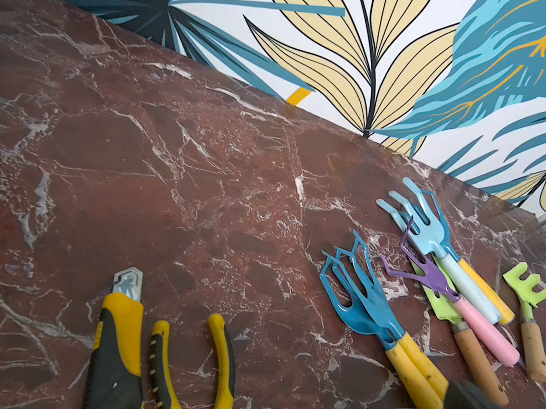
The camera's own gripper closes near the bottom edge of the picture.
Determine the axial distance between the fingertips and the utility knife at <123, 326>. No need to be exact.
Approximately 11 centimeters
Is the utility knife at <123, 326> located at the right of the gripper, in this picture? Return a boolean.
False
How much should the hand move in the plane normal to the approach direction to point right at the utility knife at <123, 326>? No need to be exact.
12 centimeters left; 8 centimeters down
